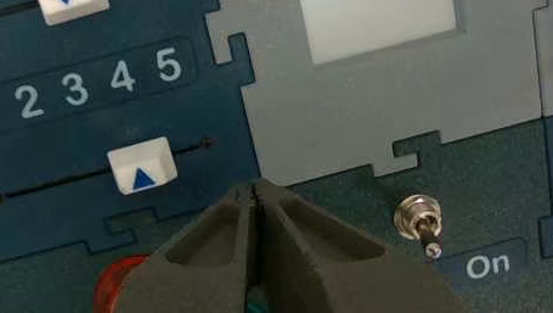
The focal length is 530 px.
depth from camera for the printed numbers at <75, 88>
Measured from the camera, the printed numbers at <75, 88> are 15.7 cm away.
I want to know how far pixel <58, 16> is from the camera.
The range from the camera to pixel <58, 16> is 14.0 cm.
Distance of pixel <359, 157> from the lens?
From the look of it, pixel <359, 157> is 18.3 cm from the camera.
Give the pixel coordinates of the metal switch.
<419, 219>
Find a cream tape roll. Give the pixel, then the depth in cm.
I can't tell, because I don't see any cream tape roll.
